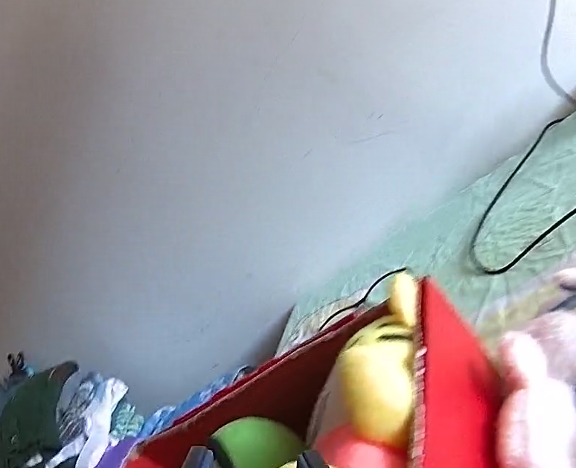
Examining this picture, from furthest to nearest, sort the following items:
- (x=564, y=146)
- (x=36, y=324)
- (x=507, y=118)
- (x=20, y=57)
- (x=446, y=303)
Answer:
(x=36, y=324) > (x=20, y=57) > (x=507, y=118) > (x=564, y=146) > (x=446, y=303)

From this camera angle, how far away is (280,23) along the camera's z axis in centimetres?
66.5

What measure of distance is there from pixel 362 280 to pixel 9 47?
0.626 metres

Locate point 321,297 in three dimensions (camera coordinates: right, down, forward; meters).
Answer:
(0.047, 0.089, 0.782)

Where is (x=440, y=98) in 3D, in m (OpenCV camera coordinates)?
(0.189, -0.173, 0.666)

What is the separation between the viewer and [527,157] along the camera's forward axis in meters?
0.630

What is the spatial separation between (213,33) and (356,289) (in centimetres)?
37.9

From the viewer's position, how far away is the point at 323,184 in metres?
0.754

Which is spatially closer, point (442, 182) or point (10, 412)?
point (442, 182)

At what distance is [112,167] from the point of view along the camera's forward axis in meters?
0.807

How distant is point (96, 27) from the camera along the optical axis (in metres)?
0.708

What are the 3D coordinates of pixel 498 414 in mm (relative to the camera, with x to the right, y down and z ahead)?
(117, 95, 279)

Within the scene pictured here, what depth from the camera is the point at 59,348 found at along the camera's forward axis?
3.324 feet

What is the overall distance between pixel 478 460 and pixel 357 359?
77 mm

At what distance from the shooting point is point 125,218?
0.845 m

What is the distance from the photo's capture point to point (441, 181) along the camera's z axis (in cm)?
71.4

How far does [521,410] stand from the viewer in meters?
0.243

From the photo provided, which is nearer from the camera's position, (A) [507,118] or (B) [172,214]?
(A) [507,118]

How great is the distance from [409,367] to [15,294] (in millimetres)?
932

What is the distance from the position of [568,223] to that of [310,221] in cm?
38.7

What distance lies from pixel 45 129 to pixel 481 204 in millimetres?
635

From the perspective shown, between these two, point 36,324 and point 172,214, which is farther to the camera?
point 36,324

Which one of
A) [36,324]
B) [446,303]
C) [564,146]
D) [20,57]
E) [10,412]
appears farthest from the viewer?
[36,324]
